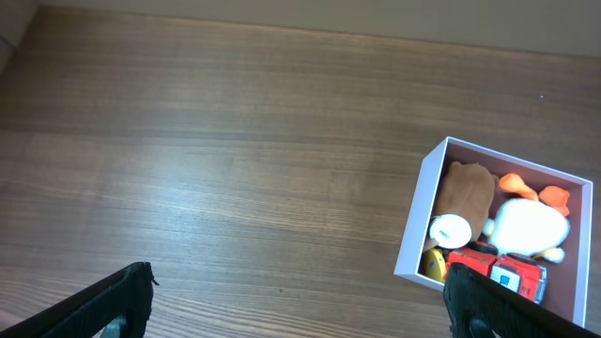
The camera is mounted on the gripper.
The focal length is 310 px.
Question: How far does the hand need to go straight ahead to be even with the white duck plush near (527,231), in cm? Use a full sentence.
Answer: Looking down the gripper's axis, the fingertips are behind the white duck plush near (527,231) by 25.3cm.

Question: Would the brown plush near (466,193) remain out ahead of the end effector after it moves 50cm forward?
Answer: no

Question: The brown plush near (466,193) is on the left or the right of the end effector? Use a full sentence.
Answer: To bring the tool in line with the brown plush near (466,193), nudge it right.

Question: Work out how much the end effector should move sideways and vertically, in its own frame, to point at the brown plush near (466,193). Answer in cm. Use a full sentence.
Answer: In the gripper's own frame, pointing the fingers straight at the brown plush near (466,193) calls for a shift of 21.6cm right and 13.1cm down.

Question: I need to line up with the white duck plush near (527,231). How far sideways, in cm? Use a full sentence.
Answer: With respect to the gripper tips, the lateral displacement of the white duck plush near (527,231) is 30.0cm right.

